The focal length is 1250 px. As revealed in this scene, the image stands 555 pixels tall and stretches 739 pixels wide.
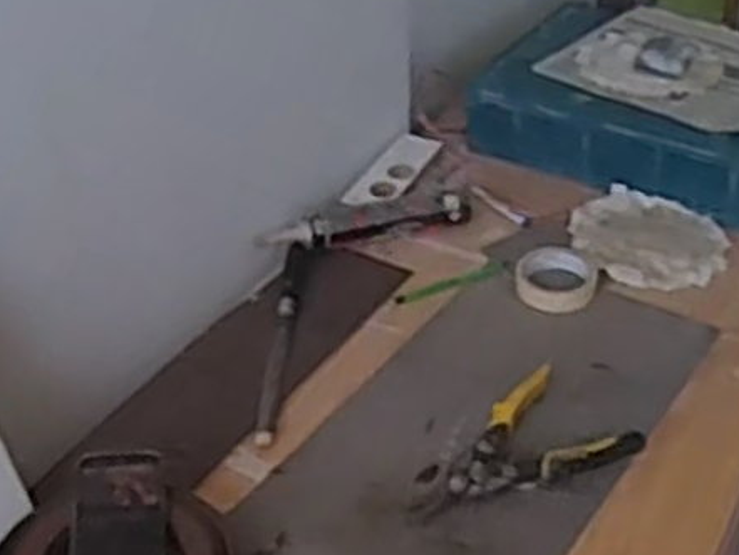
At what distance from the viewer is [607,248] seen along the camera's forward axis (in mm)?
1521

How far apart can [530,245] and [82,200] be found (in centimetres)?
55.5

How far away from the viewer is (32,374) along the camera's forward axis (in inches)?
47.55

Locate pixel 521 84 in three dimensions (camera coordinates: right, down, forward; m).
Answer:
(0.209, -0.265, 1.692)

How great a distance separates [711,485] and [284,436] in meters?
0.424

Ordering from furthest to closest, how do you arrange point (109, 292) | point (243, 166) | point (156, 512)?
point (243, 166) → point (109, 292) → point (156, 512)

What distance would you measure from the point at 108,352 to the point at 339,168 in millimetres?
435

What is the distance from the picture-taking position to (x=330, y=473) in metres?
1.245

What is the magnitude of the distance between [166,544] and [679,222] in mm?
783

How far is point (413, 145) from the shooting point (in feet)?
5.499

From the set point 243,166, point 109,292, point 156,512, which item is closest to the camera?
point 156,512

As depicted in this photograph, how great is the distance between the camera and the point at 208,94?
138.0 cm

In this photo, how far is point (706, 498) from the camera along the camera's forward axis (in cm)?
122.2

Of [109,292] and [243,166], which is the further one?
[243,166]

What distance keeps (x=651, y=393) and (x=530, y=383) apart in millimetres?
141

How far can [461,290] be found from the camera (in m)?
1.487

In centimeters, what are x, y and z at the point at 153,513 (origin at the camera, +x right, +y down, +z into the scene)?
(-19.3, 20.9, 114.6)

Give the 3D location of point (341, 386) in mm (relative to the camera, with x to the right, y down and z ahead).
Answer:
(-30, 113, 1343)

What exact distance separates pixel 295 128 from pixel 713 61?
597 mm

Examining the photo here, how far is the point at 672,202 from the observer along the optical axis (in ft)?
5.230

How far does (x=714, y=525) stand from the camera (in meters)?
1.196

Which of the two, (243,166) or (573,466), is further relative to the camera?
(243,166)
